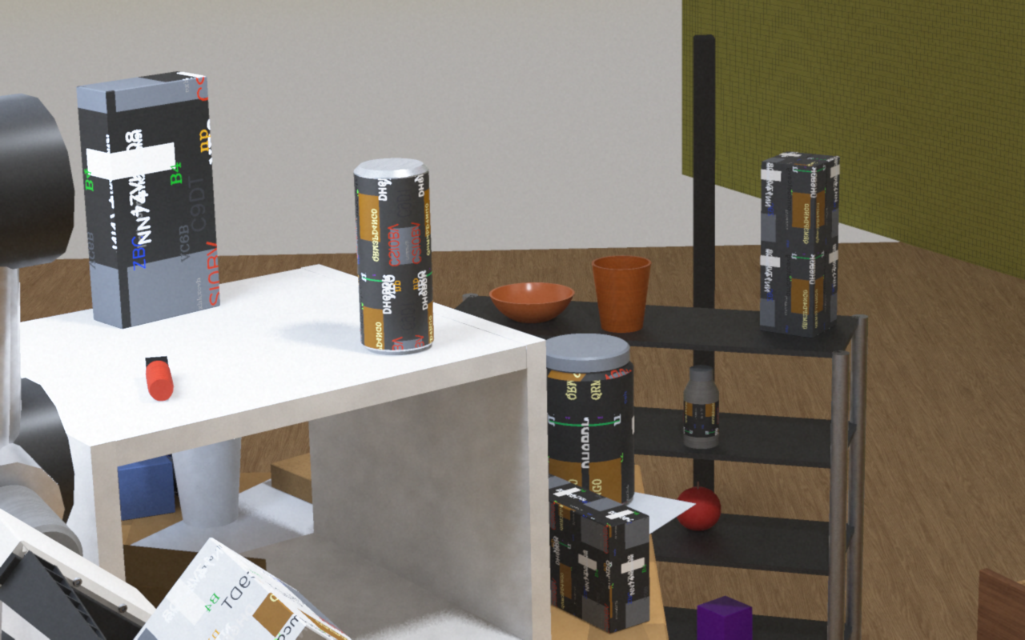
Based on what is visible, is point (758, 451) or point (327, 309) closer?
point (327, 309)

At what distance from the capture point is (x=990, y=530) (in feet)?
13.580

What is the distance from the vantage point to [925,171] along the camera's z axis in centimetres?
621.3

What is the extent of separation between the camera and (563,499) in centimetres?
175.0

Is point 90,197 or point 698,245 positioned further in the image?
point 698,245

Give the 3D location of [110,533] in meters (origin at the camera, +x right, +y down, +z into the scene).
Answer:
(-0.257, 0.136, 1.414)

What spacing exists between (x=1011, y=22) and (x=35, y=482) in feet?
16.049

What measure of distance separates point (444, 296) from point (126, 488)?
3.912 meters

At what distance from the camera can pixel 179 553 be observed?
5.525 ft

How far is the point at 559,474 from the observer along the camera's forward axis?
1.964 metres

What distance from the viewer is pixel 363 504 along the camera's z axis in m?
1.816

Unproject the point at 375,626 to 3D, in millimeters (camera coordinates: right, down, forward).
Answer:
(-104, 235, 1693)

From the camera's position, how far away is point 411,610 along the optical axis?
172.2 centimetres

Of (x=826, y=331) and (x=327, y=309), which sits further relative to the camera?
(x=826, y=331)

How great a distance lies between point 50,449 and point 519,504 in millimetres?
442

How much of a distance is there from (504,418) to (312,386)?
7.17 inches

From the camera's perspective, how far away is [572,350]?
1956mm
